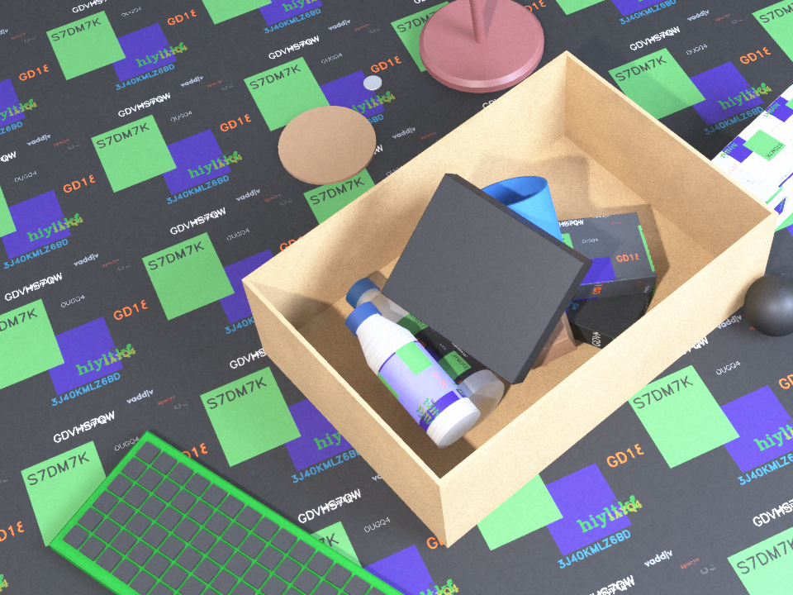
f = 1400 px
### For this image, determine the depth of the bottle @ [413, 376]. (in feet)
3.8 feet.

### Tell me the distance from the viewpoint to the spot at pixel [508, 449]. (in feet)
3.7 feet.

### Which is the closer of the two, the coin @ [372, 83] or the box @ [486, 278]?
The box.

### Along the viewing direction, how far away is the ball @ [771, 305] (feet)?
4.0 feet.

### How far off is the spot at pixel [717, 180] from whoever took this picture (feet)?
4.0 feet.

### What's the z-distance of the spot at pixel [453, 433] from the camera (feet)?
3.8 feet.

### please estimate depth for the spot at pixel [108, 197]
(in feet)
4.6 feet.

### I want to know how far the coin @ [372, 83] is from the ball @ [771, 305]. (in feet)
1.6 feet.

